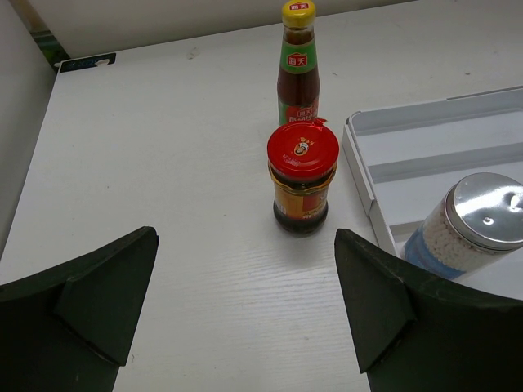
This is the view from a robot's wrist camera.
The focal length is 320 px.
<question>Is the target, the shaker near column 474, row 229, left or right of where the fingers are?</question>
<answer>Horizontally, the shaker near column 474, row 229 is offset from the gripper to the right.</answer>
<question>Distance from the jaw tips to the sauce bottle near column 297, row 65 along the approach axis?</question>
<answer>Measured along the approach axis, the fingertips are short of the sauce bottle near column 297, row 65 by 25.2 centimetres.</answer>
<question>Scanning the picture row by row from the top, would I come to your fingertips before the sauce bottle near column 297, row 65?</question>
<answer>No.</answer>
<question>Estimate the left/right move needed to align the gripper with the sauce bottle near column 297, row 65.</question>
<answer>To be in line with the sauce bottle near column 297, row 65, the fingertips should slide 5.0 centimetres to the right.</answer>
